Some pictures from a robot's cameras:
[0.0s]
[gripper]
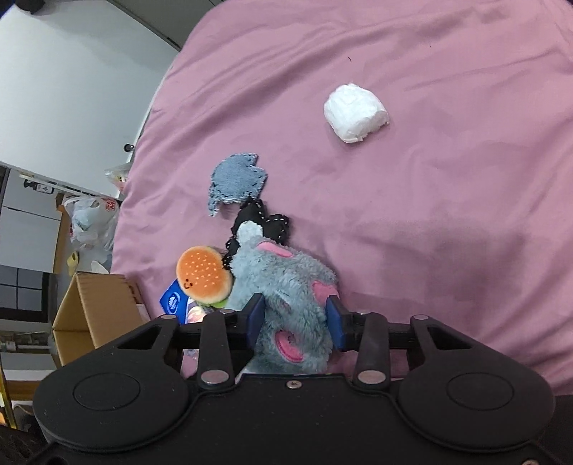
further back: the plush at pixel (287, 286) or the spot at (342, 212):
the spot at (342, 212)
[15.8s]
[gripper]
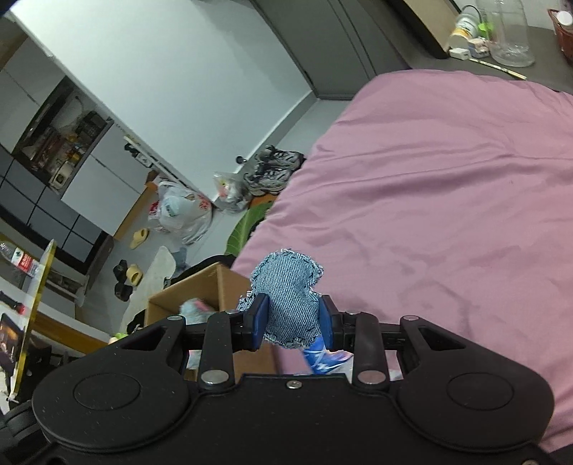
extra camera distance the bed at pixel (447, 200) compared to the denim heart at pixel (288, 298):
145 mm
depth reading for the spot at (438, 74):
377 mm
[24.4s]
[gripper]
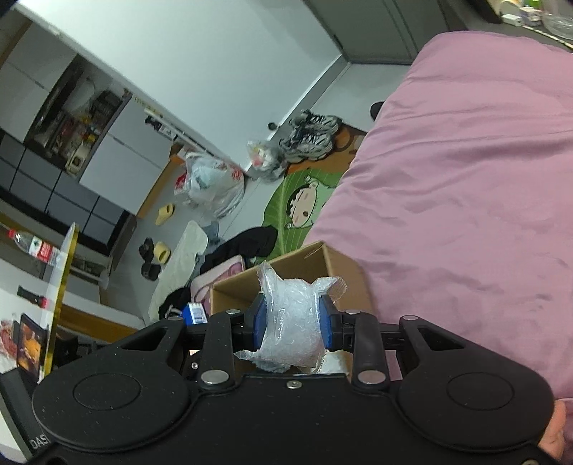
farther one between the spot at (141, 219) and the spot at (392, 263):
the spot at (141, 219)
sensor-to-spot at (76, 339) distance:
874 mm
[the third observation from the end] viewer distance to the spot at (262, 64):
244 mm
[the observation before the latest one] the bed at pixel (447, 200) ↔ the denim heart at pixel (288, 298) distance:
249 mm
